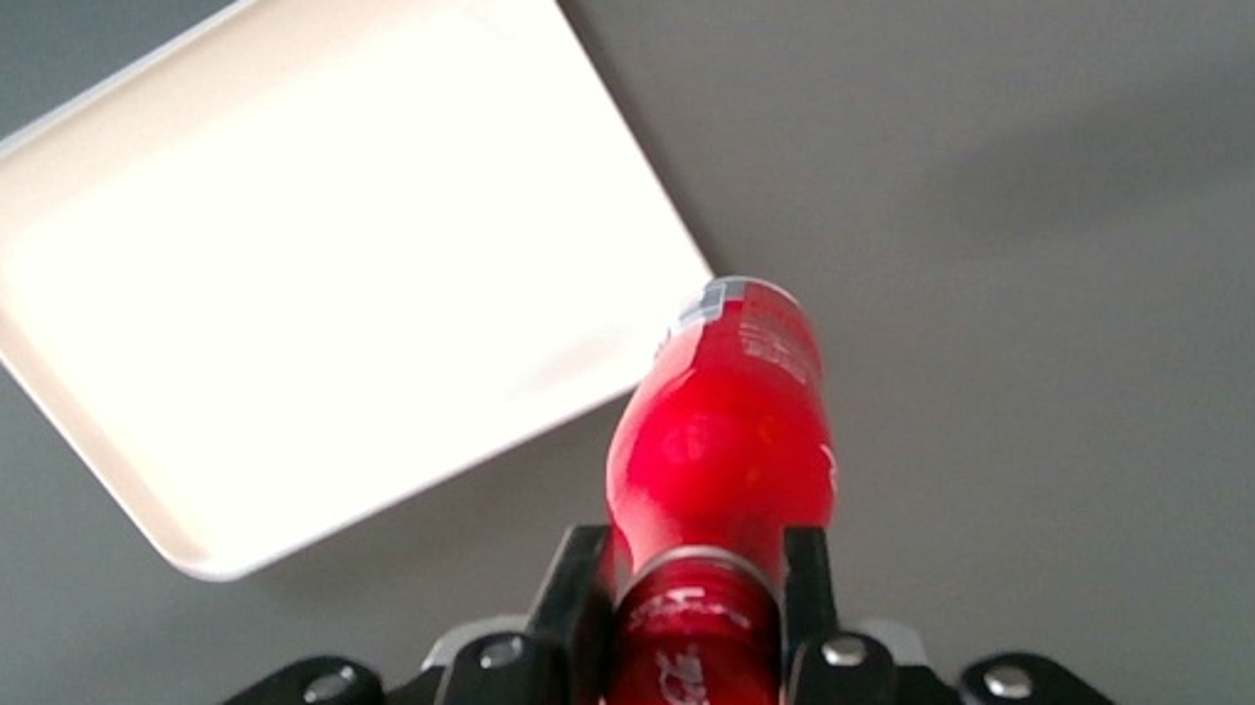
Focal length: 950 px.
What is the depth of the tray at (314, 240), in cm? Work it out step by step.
Physical size ≈ 26.4 cm
Edge pixels: (184, 35), (445, 476)
Apparent size = sqrt((445 - 184)^2 + (476 - 35)^2) = 512 px
Distance from the camera = focal length * physical size / apparent size = 950 * 26.4 / 512 = 49.0 cm
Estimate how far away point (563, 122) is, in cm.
46.8
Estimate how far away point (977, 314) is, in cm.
49.6
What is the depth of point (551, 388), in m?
0.51
